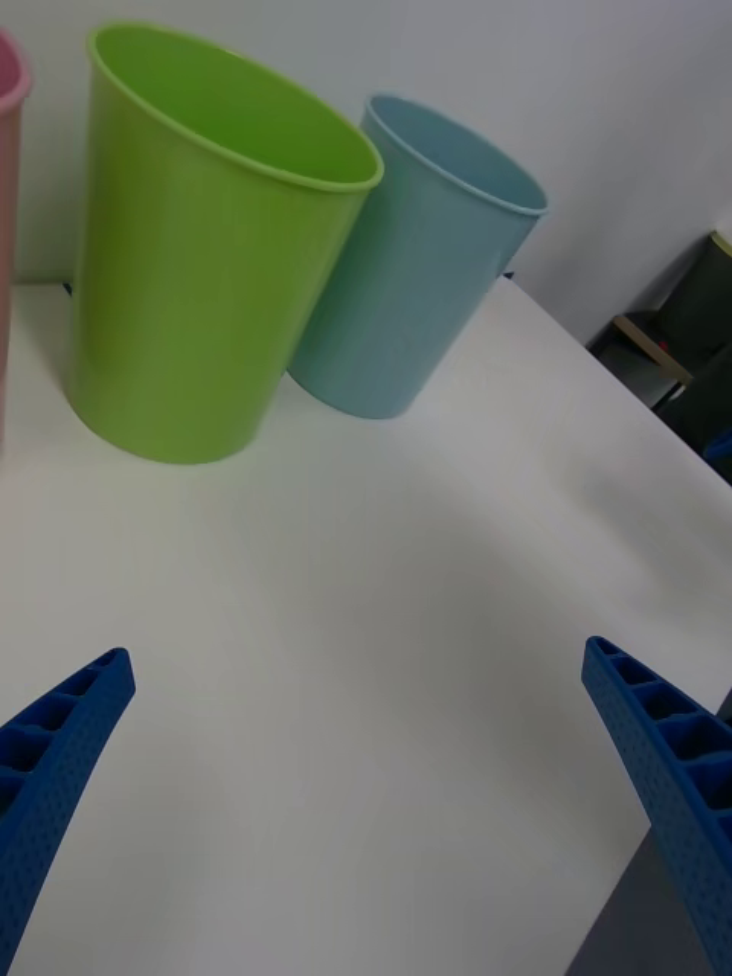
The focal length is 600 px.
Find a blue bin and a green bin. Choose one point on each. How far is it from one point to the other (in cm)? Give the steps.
Blue bin: pixel (412, 260), depth: about 45.0 cm
Green bin: pixel (206, 250), depth: about 31.5 cm
Difference across the image: about 12.8 cm
Depth difference = 45.0 - 31.5 = 13.5 cm
Distance = sqrt(difference across the image^2 + depth difference^2) = sqrt(12.8^2 + 13.5^2) = 18.6 cm
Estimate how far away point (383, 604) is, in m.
0.437
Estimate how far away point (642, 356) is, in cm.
154.9
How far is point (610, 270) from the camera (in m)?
1.226
